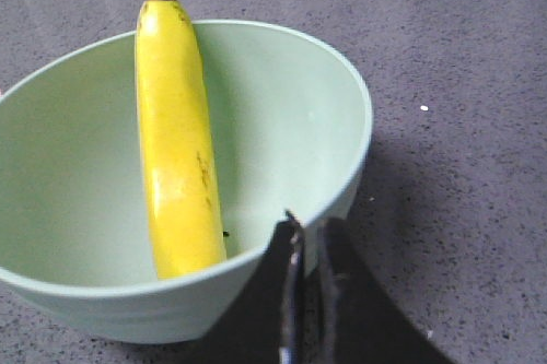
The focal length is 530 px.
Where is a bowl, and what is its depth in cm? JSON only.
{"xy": [48, 215], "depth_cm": 27.9}
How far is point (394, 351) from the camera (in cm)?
6.8
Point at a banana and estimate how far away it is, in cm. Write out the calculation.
Location: (182, 195)
Endpoints: (140, 136), (209, 128)
Apparent size = √((209 - 140)² + (136 - 128)²) = 69 px
Real size ≈ 3.7 cm
Distance = focal length · real size / apparent size = 530 · 3.7 / 69 = 28.4 cm
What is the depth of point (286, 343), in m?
0.071
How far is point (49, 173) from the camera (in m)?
0.293
